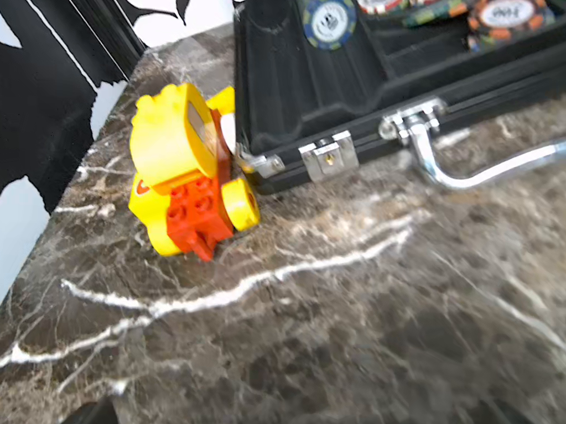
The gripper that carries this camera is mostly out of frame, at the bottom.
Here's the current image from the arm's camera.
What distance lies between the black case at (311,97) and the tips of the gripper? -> About 7.6 in from the black case at (311,97).
